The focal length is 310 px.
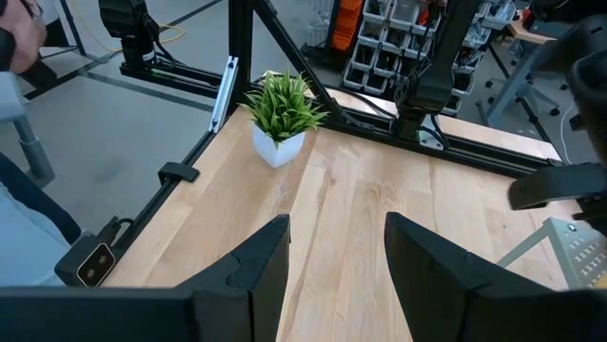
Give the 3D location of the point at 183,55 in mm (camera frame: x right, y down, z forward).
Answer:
(-1008, -979, 2545)

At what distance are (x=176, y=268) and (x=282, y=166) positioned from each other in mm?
245

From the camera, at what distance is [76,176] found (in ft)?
4.83

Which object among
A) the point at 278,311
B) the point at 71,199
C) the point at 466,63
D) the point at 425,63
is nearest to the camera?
the point at 278,311

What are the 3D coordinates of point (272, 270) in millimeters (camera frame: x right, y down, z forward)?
(-8, 24, 75)

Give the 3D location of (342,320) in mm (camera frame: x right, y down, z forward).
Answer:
(47, 179, 372)

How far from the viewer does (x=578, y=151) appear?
2417 millimetres

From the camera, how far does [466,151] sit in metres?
0.65

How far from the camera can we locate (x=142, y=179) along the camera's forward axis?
4.997 ft

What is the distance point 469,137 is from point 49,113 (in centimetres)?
216.2

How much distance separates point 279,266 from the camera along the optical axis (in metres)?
0.08

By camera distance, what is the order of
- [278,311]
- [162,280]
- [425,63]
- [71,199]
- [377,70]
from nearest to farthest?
[278,311]
[162,280]
[425,63]
[71,199]
[377,70]

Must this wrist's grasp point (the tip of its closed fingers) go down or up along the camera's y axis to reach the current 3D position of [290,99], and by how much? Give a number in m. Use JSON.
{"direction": "up", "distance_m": 0.130}

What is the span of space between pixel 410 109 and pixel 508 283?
58.1 cm

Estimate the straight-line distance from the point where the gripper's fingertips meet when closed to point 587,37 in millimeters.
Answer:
258

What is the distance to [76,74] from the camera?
2104mm

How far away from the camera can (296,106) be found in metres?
0.47

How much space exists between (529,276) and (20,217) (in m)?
0.94

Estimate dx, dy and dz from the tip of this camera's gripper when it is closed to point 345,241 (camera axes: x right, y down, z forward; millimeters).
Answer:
(50, 83, 347)

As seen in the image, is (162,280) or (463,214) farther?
(463,214)

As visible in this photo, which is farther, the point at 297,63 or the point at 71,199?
the point at 71,199

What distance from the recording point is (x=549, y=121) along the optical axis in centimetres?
268.5

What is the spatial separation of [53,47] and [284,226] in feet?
9.88

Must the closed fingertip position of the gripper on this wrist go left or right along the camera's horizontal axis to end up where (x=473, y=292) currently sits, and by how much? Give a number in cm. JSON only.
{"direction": "right", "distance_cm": 2.2}

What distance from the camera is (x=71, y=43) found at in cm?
232.8

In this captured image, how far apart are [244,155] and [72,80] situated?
2152 millimetres

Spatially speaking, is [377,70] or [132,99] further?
[377,70]
